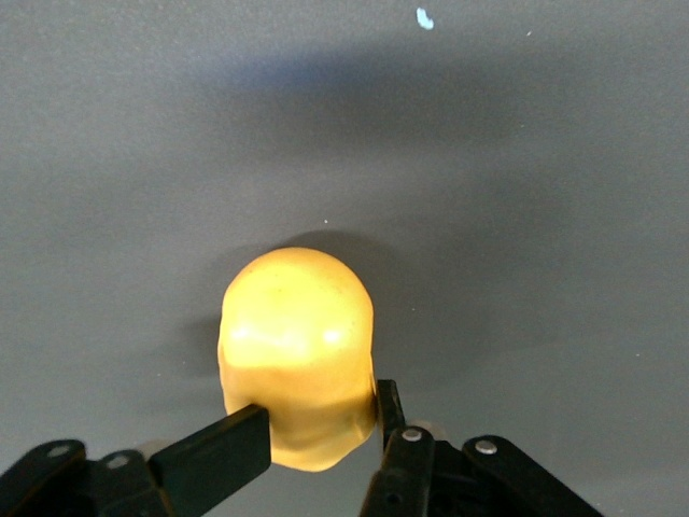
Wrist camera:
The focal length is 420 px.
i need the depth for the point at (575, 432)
228 millimetres.
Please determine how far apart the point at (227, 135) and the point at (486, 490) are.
131 millimetres.
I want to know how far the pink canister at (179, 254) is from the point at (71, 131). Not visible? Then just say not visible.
not visible
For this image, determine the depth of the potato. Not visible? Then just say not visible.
132 millimetres.
